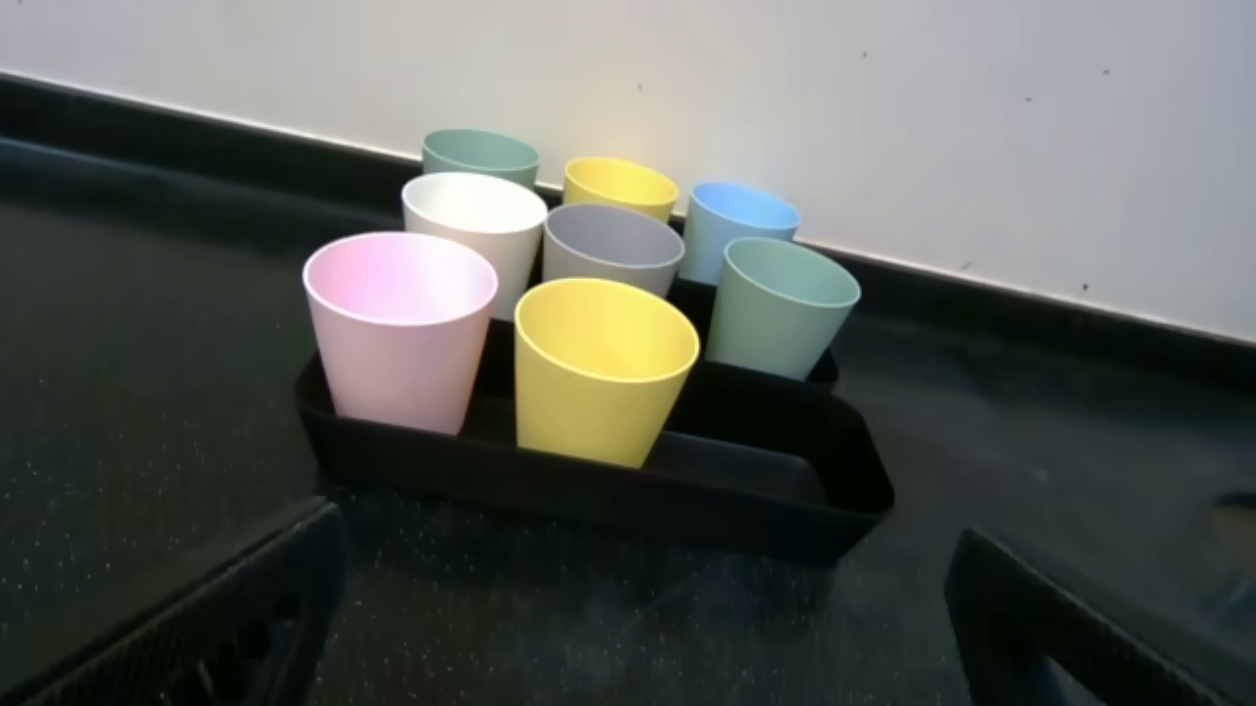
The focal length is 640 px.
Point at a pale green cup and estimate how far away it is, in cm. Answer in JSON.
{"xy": [809, 285], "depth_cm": 37.0}
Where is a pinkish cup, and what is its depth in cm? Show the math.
Location: (399, 285)
Endpoints: (376, 421), (407, 233)
Apparent size = √((407 − 376)² + (421 − 233)²) = 191 px
Actual size ≈ 8.2 cm
Distance from the camera = focal length × actual size ÷ apparent size = 640 × 8.2 ÷ 191 = 27.5 cm
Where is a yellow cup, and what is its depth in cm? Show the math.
Location: (603, 336)
Endpoints: (584, 458), (615, 282)
Apparent size = √((615 − 584)² + (458 − 282)²) = 179 px
Actual size ≈ 8.0 cm
Distance from the camera = focal length × actual size ÷ apparent size = 640 × 8.0 ÷ 179 = 28.6 cm
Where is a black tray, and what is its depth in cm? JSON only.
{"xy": [787, 461], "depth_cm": 34.6}
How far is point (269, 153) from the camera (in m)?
0.472
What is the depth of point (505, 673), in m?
0.223
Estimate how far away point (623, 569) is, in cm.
27.0
